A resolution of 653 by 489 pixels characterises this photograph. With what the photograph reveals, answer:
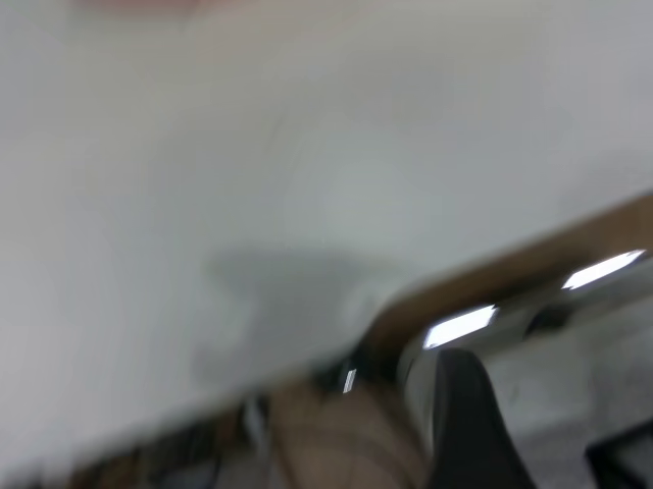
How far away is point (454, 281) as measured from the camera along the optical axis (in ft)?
1.364

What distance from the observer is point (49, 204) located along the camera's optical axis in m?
0.398

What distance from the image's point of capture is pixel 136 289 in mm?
404

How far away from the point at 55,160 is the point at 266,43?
0.502ft

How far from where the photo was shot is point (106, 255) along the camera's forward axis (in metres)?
0.402

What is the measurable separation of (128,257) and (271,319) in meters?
0.100

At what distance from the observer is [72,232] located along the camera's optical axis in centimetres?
40.0

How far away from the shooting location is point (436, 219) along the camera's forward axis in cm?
41.4

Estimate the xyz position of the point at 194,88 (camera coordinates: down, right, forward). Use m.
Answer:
(-0.105, -0.089, 0.401)

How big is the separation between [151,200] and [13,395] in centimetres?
15.3

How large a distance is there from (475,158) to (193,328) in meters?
0.217

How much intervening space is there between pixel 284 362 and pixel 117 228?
137mm

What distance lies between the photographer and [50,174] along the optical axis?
39.7 cm

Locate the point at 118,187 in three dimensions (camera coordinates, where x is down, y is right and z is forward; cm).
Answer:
(-4.1, -13.7, 40.0)

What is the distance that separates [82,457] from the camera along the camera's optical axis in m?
0.407

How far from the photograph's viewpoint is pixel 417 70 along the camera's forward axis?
0.411 metres

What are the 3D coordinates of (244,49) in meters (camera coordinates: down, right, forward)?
(-0.130, -0.057, 0.403)

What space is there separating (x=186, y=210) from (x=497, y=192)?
0.671 feet
